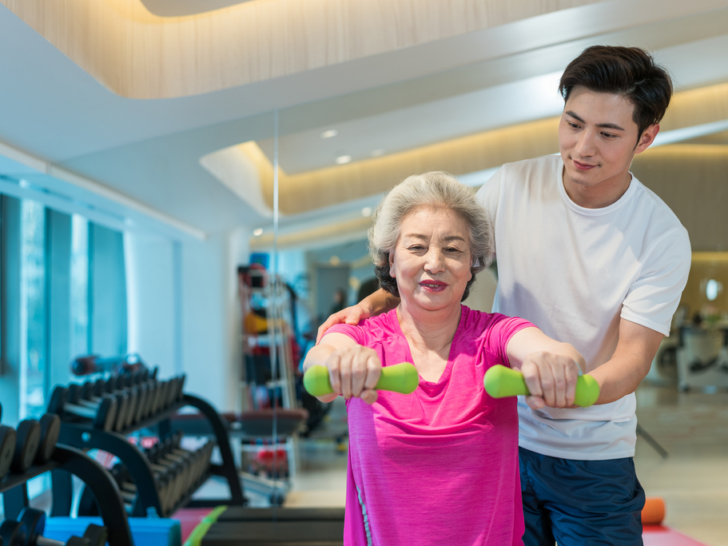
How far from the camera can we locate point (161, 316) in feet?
17.1

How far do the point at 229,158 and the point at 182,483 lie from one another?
2012 millimetres

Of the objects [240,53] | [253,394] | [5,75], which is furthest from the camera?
[253,394]

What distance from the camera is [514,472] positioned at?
1215 millimetres

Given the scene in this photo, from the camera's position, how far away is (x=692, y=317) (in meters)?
2.54

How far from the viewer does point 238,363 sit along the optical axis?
428 centimetres

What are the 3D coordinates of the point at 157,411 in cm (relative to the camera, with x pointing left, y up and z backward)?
(133, -89, -372)

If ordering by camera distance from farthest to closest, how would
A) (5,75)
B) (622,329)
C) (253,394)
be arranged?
(253,394) > (5,75) > (622,329)

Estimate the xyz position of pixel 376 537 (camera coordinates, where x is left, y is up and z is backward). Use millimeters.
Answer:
(-26, -544, -1182)

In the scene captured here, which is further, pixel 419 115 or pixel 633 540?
pixel 419 115

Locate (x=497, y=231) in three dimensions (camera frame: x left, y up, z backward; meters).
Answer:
(-0.35, 0.11, -1.49)

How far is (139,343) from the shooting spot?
527cm

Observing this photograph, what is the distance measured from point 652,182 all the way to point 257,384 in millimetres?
2638

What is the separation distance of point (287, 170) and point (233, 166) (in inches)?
16.6

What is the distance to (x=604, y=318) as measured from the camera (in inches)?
54.2

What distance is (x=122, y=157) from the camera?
3.55 metres

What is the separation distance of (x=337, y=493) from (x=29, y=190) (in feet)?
9.01

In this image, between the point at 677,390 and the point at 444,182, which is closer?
the point at 444,182

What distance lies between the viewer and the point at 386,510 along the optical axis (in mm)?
1170

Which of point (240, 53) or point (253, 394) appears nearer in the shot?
point (240, 53)

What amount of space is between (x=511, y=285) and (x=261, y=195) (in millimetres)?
2049

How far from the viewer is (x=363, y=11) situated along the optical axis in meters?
2.32

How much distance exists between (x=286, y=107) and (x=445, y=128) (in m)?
0.86
